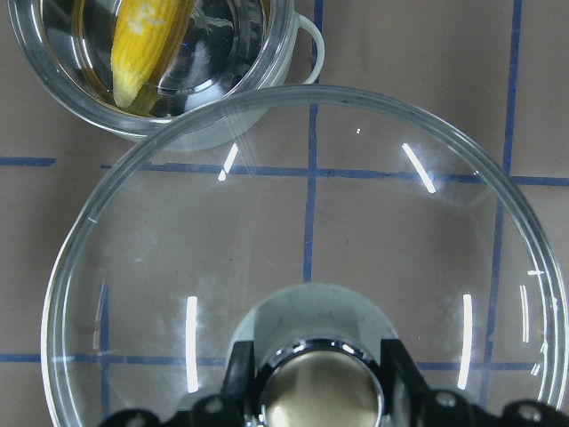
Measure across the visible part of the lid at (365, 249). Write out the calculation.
Actual size ≈ 23.3 cm
Opposite edges: (58, 259), (547, 244)
Size in the image = √((547 - 58)² + (259 - 244)²) = 489 px
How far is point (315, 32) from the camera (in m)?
0.364
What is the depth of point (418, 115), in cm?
20.1
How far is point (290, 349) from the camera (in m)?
0.141
